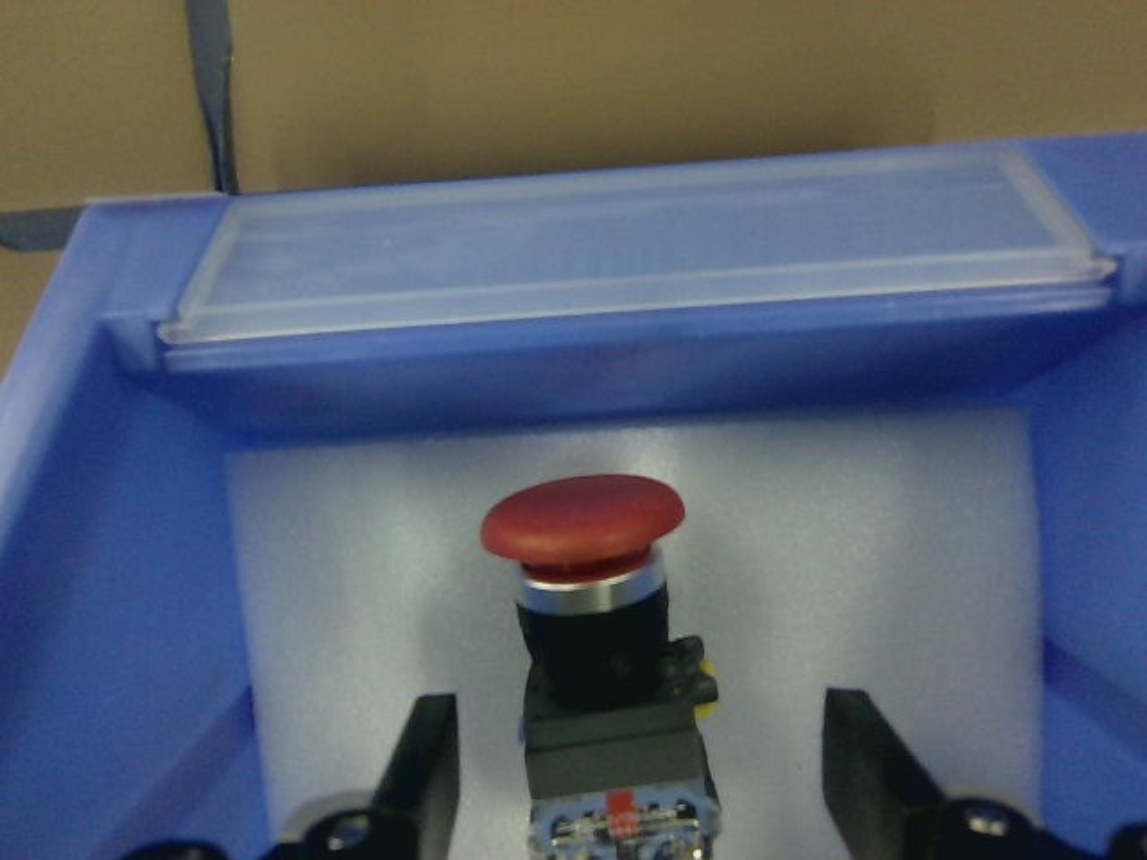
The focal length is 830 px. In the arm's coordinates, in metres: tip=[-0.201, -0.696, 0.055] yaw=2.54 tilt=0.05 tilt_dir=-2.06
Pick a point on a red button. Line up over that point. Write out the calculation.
Red button: at (576, 527)
Where the gripper would land: (638, 730)
Gap right in the picture ≈ -0.011 m
Gap up in the picture ≈ 0.041 m
Picture right, in the arm's axes = (cos(yaw), sin(yaw)) = (cos(2.54), sin(2.54)) = (-0.824, 0.566)
Picture up, in the arm's axes = (-sin(yaw), cos(yaw)) = (-0.566, -0.824)
Move = gap right × picture right + gap up × picture up = -0.011 × (-0.824, 0.566) + 0.041 × (-0.566, -0.824) = (-0.014, -0.040) m
Target = tip + move = (-0.201, -0.696) + (-0.014, -0.040) = (-0.215, -0.736) m
Length of the move = √((-0.014)² + (-0.040)²) = 0.042 m
Lined up to begin with (within 0.02 m)? 0.042 ≥ 0.02, so no
